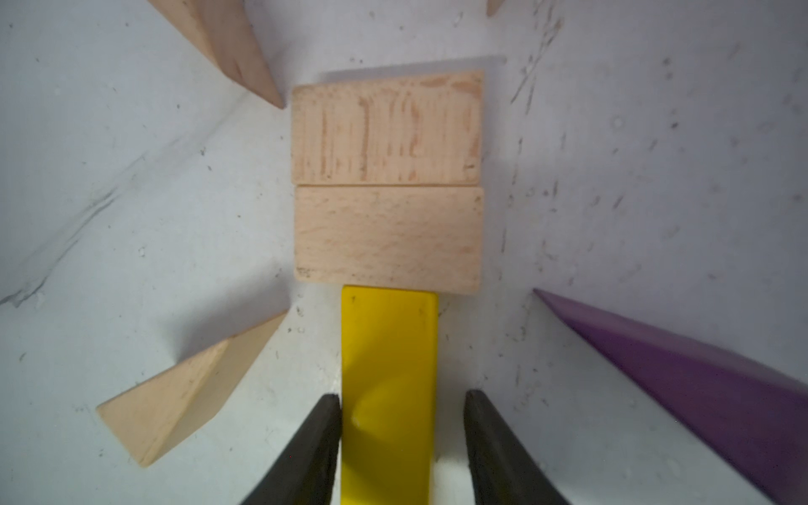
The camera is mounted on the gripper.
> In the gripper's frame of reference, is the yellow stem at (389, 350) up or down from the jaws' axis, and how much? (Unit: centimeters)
2cm up.
